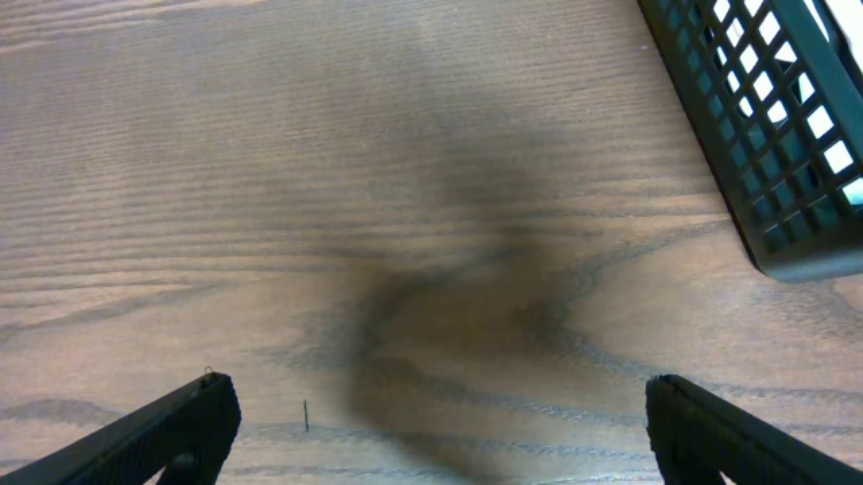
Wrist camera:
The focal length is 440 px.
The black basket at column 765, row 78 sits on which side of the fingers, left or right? right
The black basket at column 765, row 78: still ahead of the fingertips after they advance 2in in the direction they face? yes
